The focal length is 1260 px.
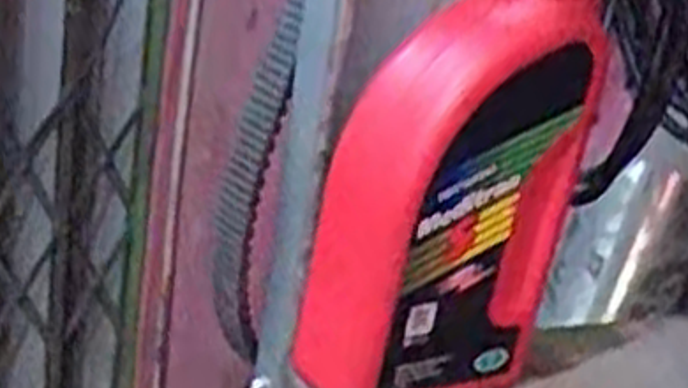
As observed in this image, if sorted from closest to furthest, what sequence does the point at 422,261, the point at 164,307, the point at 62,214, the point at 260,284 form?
the point at 422,261, the point at 260,284, the point at 62,214, the point at 164,307

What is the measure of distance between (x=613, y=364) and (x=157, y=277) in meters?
1.499

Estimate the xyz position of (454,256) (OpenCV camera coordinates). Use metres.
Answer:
(0.048, 0.027, 0.559)

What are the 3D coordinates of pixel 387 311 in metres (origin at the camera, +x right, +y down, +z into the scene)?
(0.019, 0.051, 0.557)

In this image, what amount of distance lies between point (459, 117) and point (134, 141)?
1.465m

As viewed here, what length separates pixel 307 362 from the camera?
1.946ft

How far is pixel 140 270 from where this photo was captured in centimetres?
206.9

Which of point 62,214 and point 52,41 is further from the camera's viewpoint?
point 62,214

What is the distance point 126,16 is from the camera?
176.9 centimetres

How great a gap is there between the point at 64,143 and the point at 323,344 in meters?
1.341

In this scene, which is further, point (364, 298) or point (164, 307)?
point (164, 307)

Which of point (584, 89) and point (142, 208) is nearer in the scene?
point (584, 89)

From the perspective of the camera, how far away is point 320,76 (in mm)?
583

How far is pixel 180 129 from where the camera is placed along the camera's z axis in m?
1.967

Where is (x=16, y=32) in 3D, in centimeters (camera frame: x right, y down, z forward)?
(-43.9, -21.7, 167.0)

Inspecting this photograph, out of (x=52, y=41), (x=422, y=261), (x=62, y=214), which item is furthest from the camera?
(x=62, y=214)

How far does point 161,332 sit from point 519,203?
1658mm

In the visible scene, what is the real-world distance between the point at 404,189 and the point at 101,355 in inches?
67.52

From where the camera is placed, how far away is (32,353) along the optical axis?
211.4cm

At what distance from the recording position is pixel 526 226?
0.579m

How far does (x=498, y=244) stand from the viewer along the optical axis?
22.57 inches

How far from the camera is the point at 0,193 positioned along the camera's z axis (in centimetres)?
184.1

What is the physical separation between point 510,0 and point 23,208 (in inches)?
57.71
